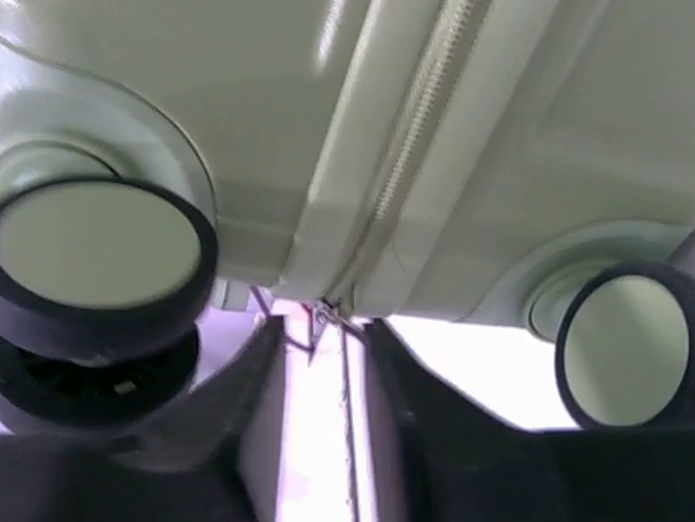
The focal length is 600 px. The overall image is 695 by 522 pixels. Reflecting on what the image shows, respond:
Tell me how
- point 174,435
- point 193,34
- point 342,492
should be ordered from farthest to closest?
point 342,492, point 193,34, point 174,435

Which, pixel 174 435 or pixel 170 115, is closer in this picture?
pixel 174 435

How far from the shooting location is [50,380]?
0.155 meters

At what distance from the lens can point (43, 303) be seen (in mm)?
135

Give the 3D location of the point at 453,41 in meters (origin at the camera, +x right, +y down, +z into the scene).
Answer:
(0.028, -0.058, 0.155)

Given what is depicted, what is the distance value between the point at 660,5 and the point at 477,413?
0.140m

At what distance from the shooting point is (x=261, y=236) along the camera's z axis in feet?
0.645

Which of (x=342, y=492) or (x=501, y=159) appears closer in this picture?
(x=501, y=159)

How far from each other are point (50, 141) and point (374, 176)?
0.308 feet

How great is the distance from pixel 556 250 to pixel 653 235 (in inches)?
1.38

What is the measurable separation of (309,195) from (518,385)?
18.5 cm

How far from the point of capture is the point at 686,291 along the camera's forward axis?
0.576ft

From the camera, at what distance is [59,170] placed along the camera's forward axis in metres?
0.167

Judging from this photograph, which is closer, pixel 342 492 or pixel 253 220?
pixel 253 220

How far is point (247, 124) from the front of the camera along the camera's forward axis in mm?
168

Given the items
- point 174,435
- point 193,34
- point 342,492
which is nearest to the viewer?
point 174,435

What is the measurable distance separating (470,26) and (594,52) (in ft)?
0.138

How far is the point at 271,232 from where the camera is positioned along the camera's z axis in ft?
0.643

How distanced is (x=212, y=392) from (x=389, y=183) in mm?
105

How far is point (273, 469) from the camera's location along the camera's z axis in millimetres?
109

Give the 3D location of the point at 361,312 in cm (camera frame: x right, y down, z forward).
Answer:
(0.5, 1.9, 22.1)

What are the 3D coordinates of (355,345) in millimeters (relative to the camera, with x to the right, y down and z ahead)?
(7, 86, 612)

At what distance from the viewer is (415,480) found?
6.4 centimetres
